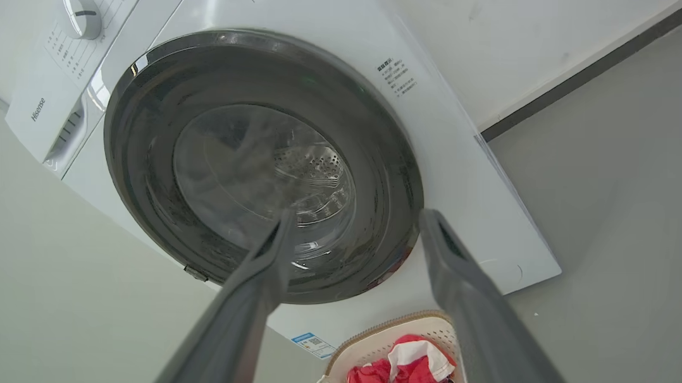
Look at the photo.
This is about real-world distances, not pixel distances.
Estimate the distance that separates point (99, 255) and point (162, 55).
Just about 110.7 centimeters.

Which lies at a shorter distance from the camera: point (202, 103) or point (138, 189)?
The nearer one is point (202, 103).

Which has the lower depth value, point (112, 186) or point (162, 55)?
It's point (162, 55).

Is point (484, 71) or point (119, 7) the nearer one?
Point (119, 7).

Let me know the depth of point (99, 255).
Approximately 114.9 centimeters.

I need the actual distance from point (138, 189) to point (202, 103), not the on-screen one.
My estimate is 20.0 centimeters.

